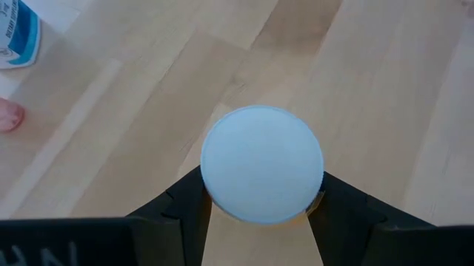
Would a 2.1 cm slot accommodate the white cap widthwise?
no
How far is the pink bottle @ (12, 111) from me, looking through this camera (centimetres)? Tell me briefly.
16.6 cm.
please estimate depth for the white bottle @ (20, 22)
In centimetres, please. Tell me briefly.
About 17.2 cm.
